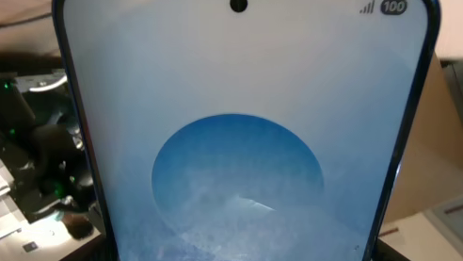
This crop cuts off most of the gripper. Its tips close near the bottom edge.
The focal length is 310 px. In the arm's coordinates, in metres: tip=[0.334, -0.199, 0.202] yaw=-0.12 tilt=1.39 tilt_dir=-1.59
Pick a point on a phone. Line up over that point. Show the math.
Phone: at (246, 75)
Where the gripper would land: (238, 251)
Offset right in the picture ≈ 0.028 m
Offset up in the picture ≈ 0.011 m
Picture right, in the arm's axes = (cos(yaw), sin(yaw)) = (cos(-0.12), sin(-0.12)) = (0.993, -0.120)
Picture up, in the arm's axes = (-sin(yaw), cos(yaw)) = (0.120, 0.993)
Move = offset right · picture right + offset up · picture up = 0.028 · (0.993, -0.120) + 0.011 · (0.120, 0.993) = (0.029, 0.008) m
New position = tip + move = (0.334, -0.199) + (0.029, 0.008) = (0.363, -0.191) m
Distance to move = √(0.029² + 0.008²) = 0.030 m
Lined up before the move (within 0.02 m)? 0.030 ≥ 0.02, so no
